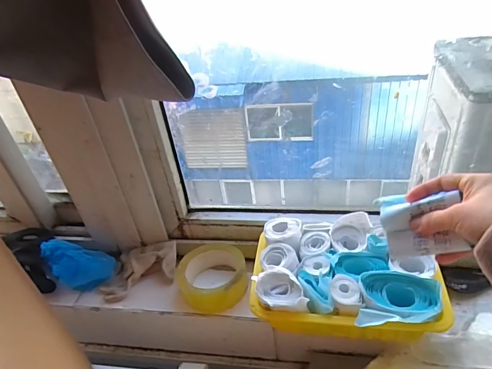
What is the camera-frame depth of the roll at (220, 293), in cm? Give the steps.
Edge pixels: (176, 279), (248, 279)
Real span parallel to the image plane ≈ 11.8 cm
Span in the image = 248 - 176 = 72 px
Focal length ≈ 380 px
Depth = focal length · real span / span in the image = 380 · 11.8 / 72 = 62.3 cm
